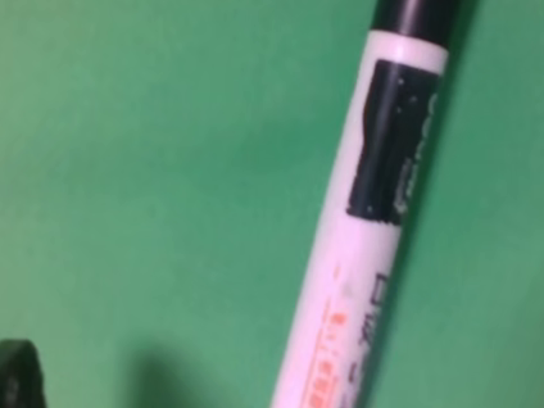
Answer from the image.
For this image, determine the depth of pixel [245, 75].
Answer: 14.9 cm.
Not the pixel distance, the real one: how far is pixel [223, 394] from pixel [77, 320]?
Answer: 3.2 cm.
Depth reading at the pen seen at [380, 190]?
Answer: 13.8 cm.
